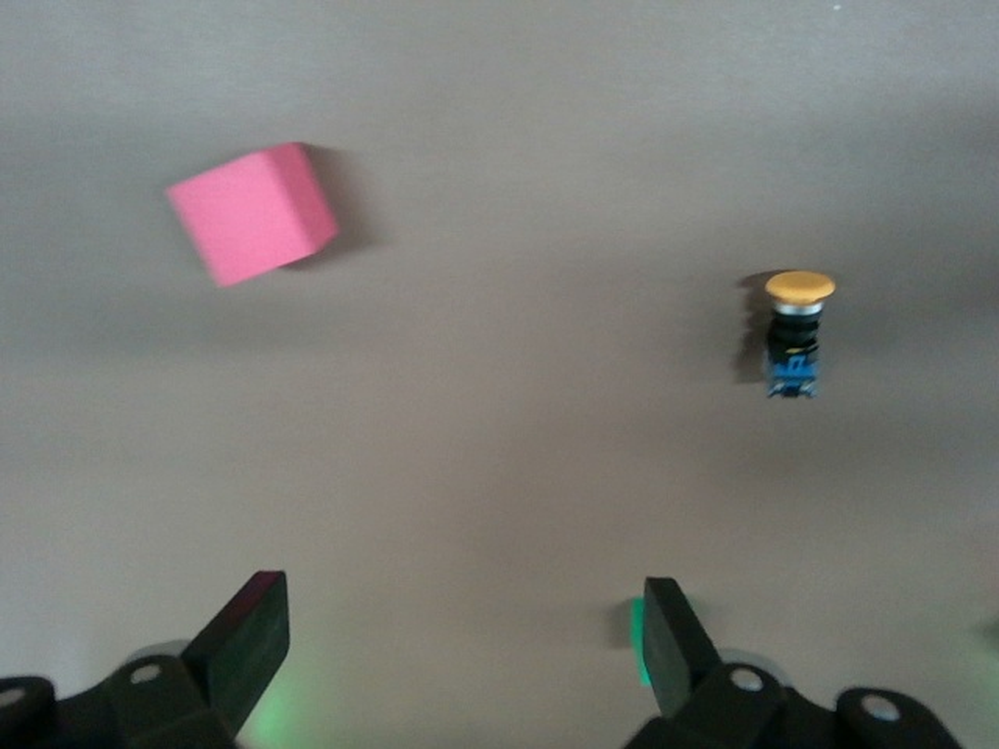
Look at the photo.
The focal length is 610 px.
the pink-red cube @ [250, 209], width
Approximately 7.9 cm

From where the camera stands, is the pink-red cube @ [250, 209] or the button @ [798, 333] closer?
The pink-red cube

